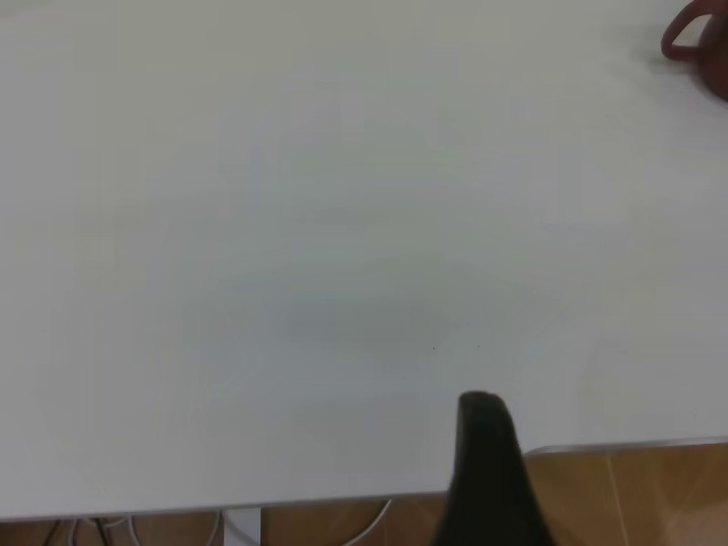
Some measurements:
Input: Which of these two is further from the camera: the spot at column 567, row 408, the mug seen at column 700, row 32?
Output: The mug seen at column 700, row 32
Input: Which of these two is further from the camera: the spot at column 402, row 253, the spot at column 484, row 44?
Output: The spot at column 484, row 44
Input: Which of these two is further from the camera: the spot at column 303, row 68, the spot at column 681, row 357?
Output: The spot at column 303, row 68
Input: Compute the depth of the spot at column 282, row 166 in camera coordinates. I need it in centimetres.
Output: 56.3 centimeters
Input: What's the camera's distance to the spot at column 477, row 173? I need it in centimetres.
Output: 55.8 centimeters
